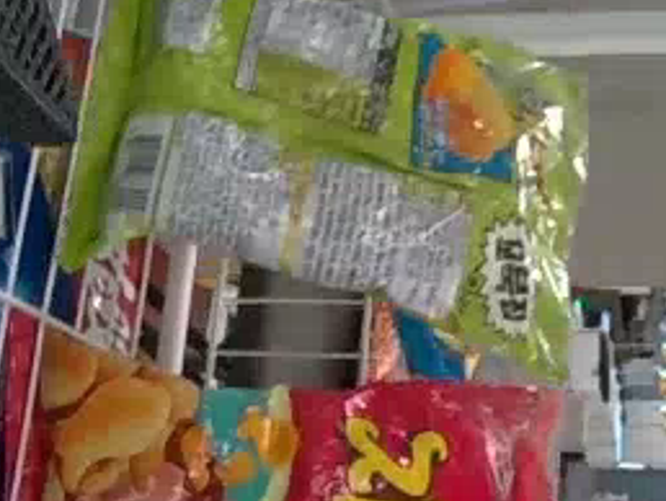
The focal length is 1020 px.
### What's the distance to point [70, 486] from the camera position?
In this image, the depth of point [70, 486] is roughly 376 millimetres.

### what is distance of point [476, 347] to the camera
The camera is separated from point [476, 347] by 439 millimetres.

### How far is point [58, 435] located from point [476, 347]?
Point [476, 347] lies at a distance from point [58, 435] of about 173 millimetres.

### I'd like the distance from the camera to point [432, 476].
The z-distance from the camera to point [432, 476] is 402 millimetres.

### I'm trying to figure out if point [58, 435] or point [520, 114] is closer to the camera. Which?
Of the two, point [58, 435] and point [520, 114], the one nearest the camera is point [58, 435].

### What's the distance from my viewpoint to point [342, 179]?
The camera depth at point [342, 179] is 438 millimetres.

